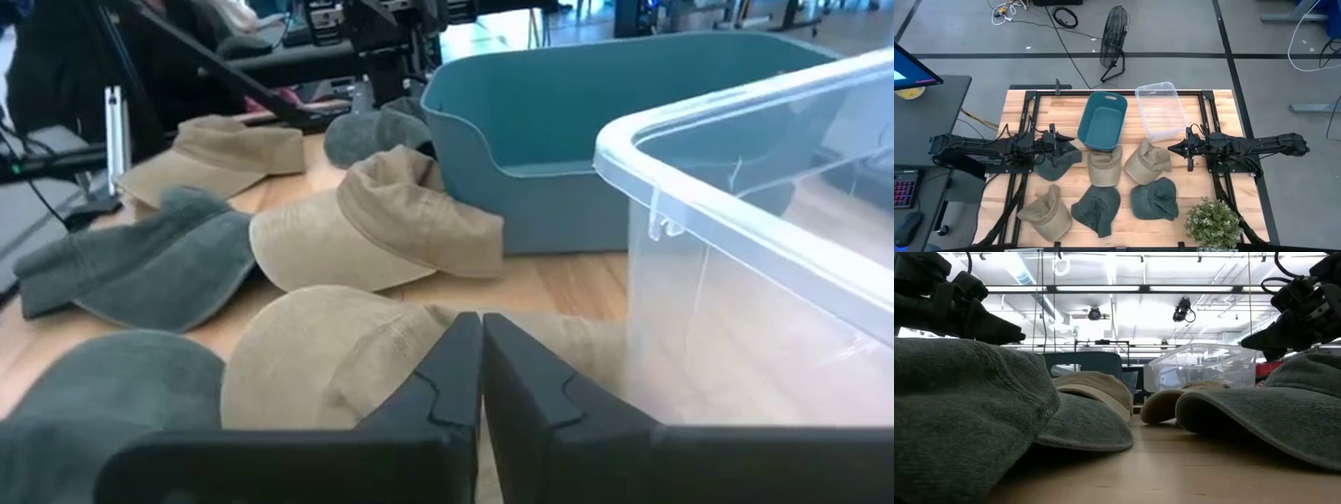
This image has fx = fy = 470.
Prompt: Which one is more distant from the lens: the surface at column 237, row 28 or the surface at column 15, row 369? Reply in plain English.
Response: The more distant is the surface at column 237, row 28.

Prompt: Going by depth from the camera, is the surface at column 703, row 344 the nearer one relative to the surface at column 746, row 223? Write 1 for yes and 0 for no.
Response: 0

Prompt: Please compute the straight-line distance between the surface at column 303, row 404 and the surface at column 15, row 369. [m] Reply in plain English.
Response: Straight line: 0.260 metres.

